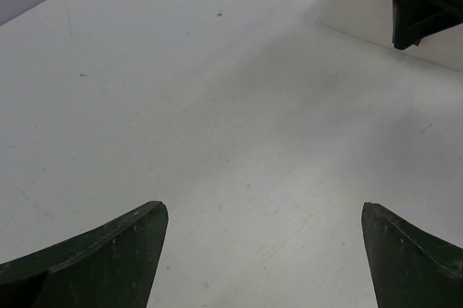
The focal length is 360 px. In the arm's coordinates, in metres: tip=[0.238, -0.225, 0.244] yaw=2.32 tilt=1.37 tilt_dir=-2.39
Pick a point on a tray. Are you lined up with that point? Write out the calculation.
Tray: at (447, 44)
Where the gripper would land if lowered vertically: (273, 297)
Error right in the image: about 0.210 m
Error up in the image: about 0.286 m
Image right, in the arm's axes = (cos(yaw), sin(yaw)) = (cos(2.32), sin(2.32)) = (-0.681, 0.732)
Image up, in the arm's axes = (-sin(yaw), cos(yaw)) = (-0.732, -0.681)
Move = error right * image right + error up * image up = 0.210 * (-0.681, 0.732) + 0.286 * (-0.732, -0.681) = (-0.352, -0.041) m
Target = tip + move = (0.238, -0.225) + (-0.352, -0.041) = (-0.114, -0.266) m
Length of the move = sqrt((-0.352)^2 + (-0.041)^2) = 0.354 m
Lined up (within 0.02 m)? 0.354 >= 0.02, so no
